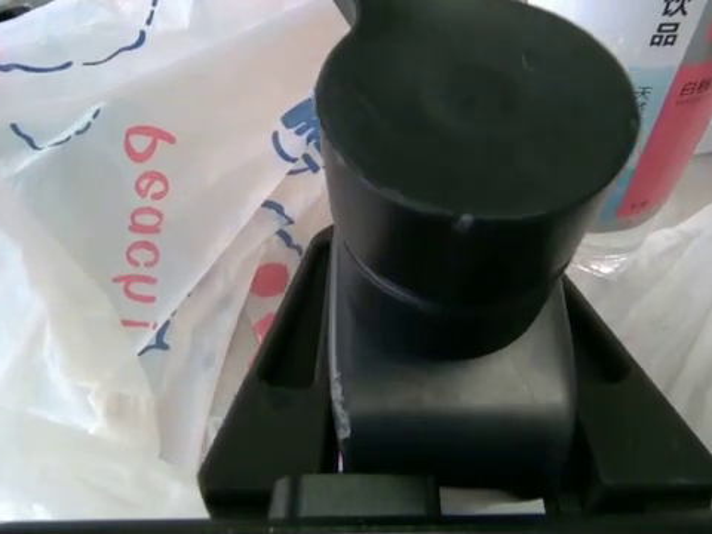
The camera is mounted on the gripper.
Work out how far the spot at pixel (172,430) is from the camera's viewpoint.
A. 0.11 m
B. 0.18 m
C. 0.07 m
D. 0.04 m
B.
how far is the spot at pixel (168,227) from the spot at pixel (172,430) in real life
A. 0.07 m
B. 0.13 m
A.
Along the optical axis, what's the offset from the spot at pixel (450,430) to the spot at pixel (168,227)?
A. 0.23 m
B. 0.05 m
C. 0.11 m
C.
